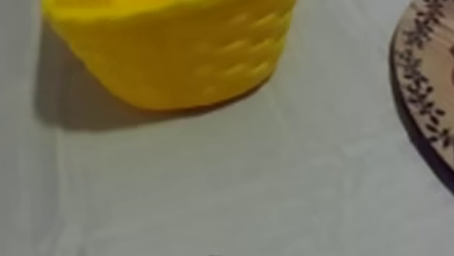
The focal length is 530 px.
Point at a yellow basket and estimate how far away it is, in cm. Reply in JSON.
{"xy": [188, 45], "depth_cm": 34.2}
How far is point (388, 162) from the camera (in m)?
0.347
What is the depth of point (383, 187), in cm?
33.7
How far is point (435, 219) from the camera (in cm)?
31.3
